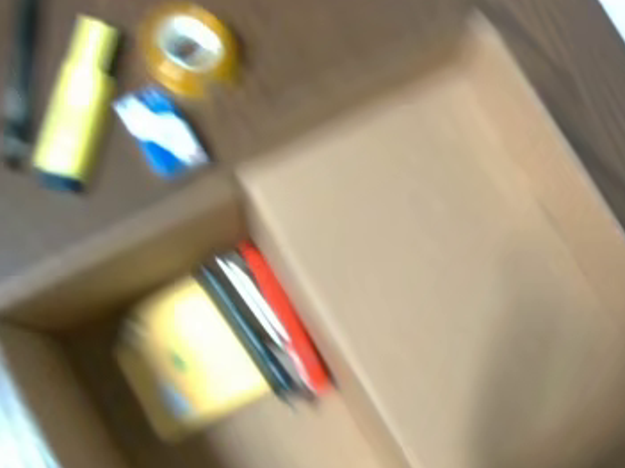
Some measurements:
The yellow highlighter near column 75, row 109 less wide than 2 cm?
no
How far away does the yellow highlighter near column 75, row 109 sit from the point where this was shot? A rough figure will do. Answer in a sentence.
Along the camera's viewing axis, the yellow highlighter near column 75, row 109 is 36 cm out.
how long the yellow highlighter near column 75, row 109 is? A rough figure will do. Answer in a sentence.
From one end to the other, the yellow highlighter near column 75, row 109 is roughly 11 cm.
